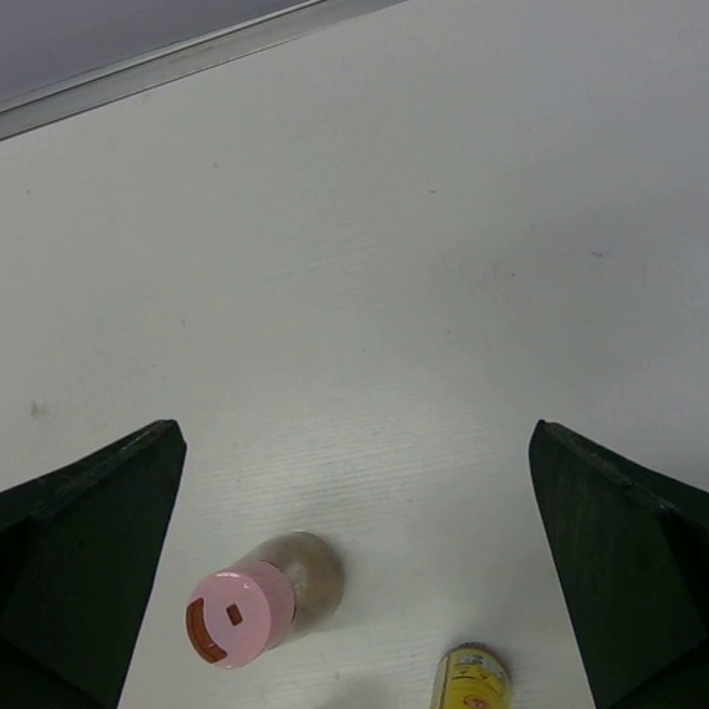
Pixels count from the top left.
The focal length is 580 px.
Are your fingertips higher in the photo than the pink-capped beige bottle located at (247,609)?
Yes.
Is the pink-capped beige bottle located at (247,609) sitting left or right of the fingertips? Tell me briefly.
Left.
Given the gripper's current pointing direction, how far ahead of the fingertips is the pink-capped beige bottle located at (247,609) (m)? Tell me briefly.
About 0.010 metres, forward only.
